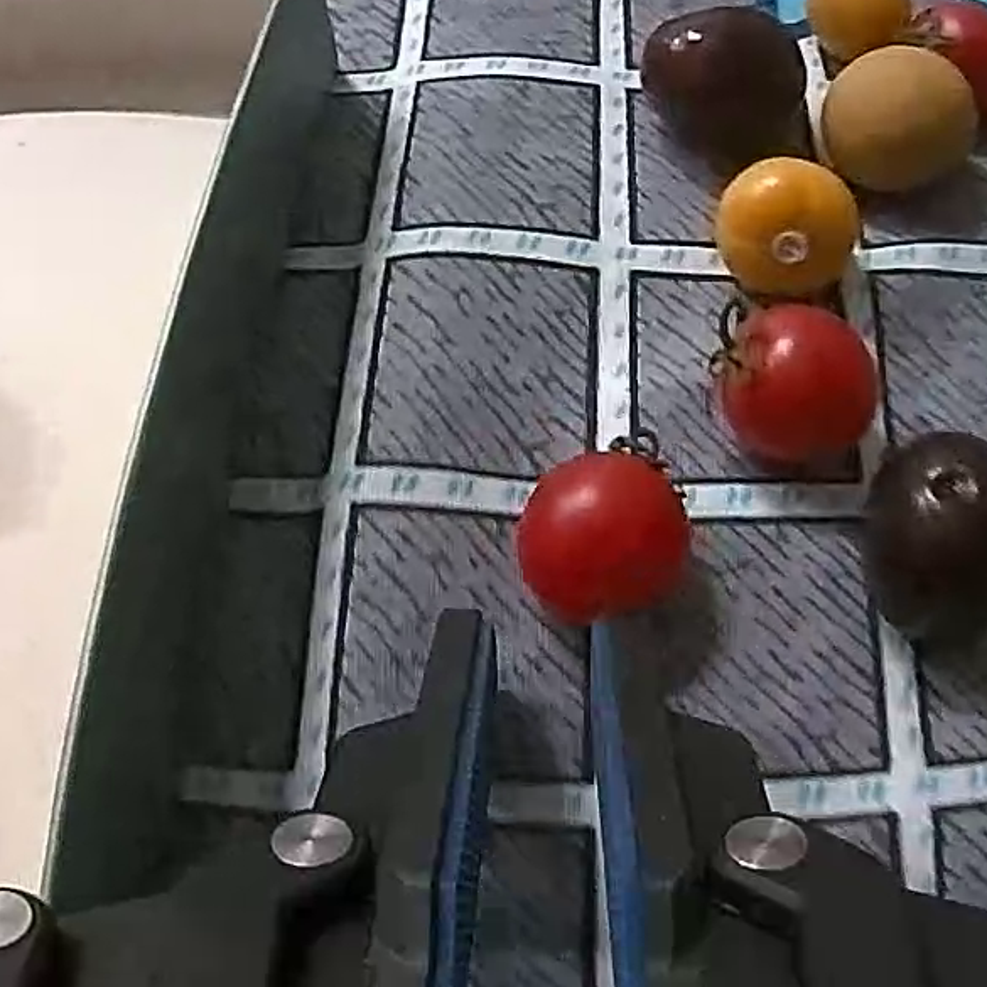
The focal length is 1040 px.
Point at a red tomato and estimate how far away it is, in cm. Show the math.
Location: (601, 537)
Edge pixels: (515, 558), (687, 509)
Apparent span = sqrt((687 - 515)^2 + (558 - 509)^2) = 179 px
Real span ≈ 2.2 cm
Distance = focal length * real span / apparent span = 1040 * 2.2 / 179 = 12.8 cm
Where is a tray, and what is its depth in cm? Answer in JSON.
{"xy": [269, 166], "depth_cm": 15.7}
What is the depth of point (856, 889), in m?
0.07
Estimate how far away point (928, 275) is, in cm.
16.7
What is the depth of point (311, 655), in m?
0.13
